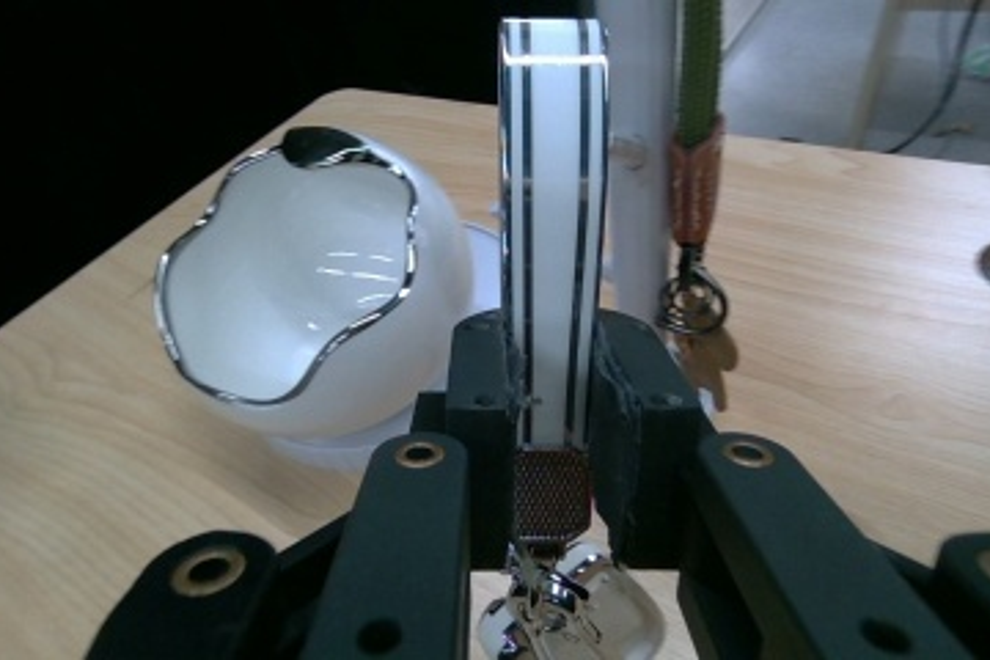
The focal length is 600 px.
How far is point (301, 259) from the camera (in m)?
0.30
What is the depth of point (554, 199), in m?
0.09
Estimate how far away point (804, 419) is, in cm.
24.9
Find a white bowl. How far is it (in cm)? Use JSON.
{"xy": [317, 273], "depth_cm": 29.8}
